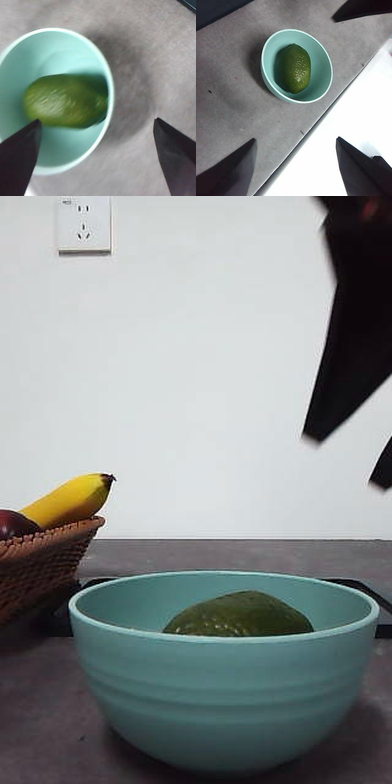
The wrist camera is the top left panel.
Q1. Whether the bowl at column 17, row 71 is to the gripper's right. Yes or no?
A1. no

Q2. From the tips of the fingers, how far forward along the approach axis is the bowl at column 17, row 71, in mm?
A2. 110 mm

